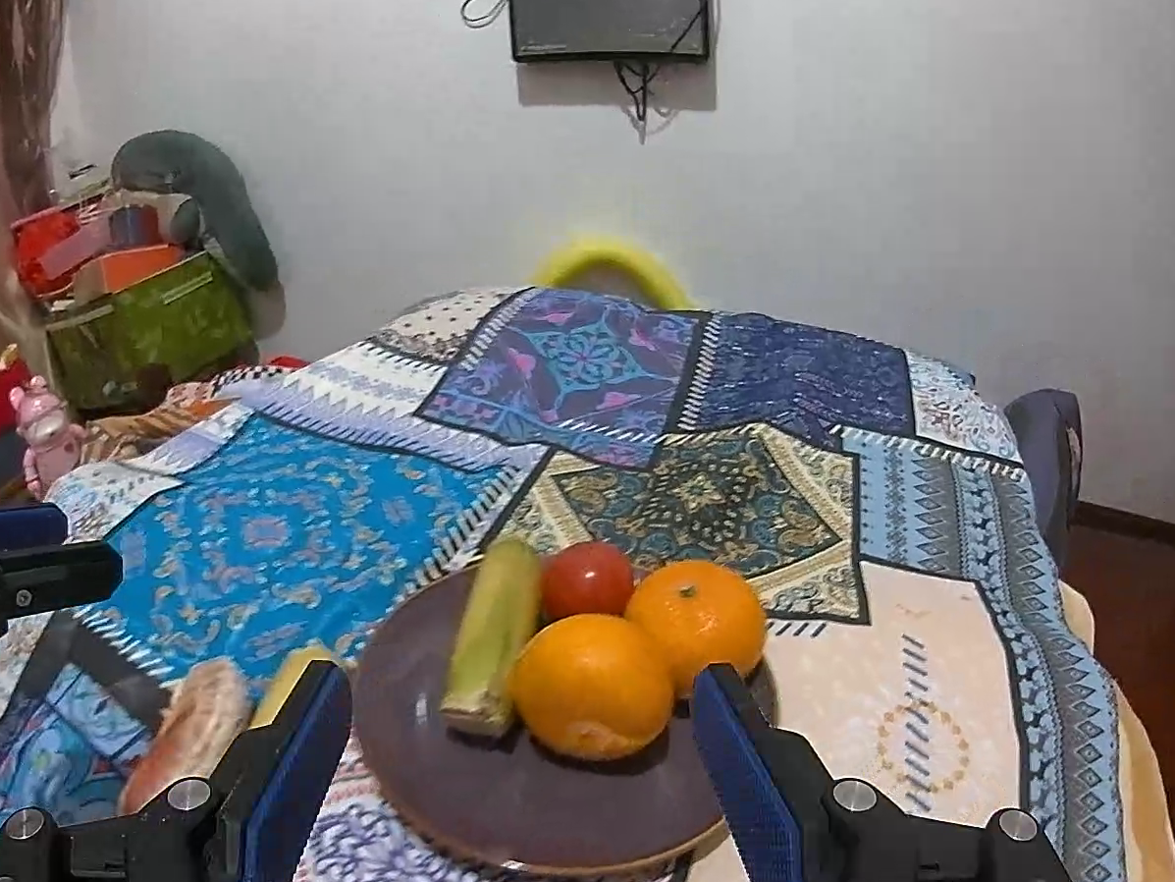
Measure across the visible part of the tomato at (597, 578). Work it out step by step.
True size ≈ 4.5 cm
Opposite edges: (542, 583), (633, 575)
Apparent size = sqrt((633 - 542)^2 + (583 - 575)^2) = 91 px
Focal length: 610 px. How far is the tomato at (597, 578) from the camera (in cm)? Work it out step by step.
Depth = focal length * true size / apparent size = 610 * 4.5 / 91 = 30.2 cm
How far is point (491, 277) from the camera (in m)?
1.337
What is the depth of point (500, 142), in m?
1.130
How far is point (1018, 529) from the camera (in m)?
0.339
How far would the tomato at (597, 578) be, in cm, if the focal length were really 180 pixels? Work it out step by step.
Depth = focal length * true size / apparent size = 180 * 4.5 / 91 = 8.9 cm
